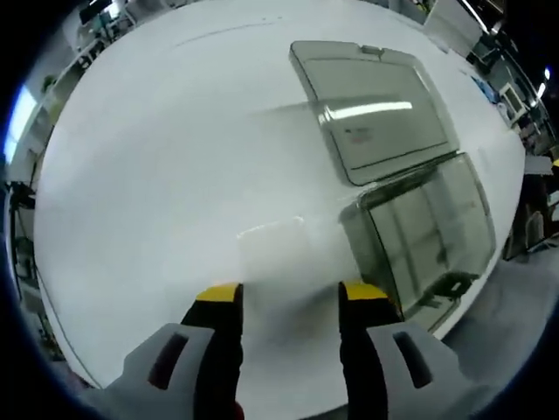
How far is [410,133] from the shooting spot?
128mm

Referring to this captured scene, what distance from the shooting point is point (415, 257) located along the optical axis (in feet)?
0.453

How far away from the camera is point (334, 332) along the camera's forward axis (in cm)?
12.0

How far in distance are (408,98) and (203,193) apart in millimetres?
208

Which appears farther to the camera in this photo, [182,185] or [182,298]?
[182,185]

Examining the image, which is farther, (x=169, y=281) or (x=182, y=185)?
(x=182, y=185)

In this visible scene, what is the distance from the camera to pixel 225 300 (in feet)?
0.266

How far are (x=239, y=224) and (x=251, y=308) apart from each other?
65mm

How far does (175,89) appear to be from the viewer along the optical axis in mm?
173

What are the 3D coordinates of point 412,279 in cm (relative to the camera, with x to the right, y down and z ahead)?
(11.6, 7.0, 13.2)

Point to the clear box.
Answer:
[428,232]

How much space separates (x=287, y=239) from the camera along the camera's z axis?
13.7cm

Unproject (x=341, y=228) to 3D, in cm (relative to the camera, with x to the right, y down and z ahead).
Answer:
(4.3, 2.0, 14.2)

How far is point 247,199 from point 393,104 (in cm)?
15.0

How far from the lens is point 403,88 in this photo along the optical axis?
5.06 inches

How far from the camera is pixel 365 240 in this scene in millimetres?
139

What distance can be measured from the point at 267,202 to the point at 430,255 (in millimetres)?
166

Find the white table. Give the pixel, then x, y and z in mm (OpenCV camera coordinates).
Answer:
(157,175), at (-122, -26, 143)

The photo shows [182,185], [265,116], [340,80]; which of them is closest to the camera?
[340,80]
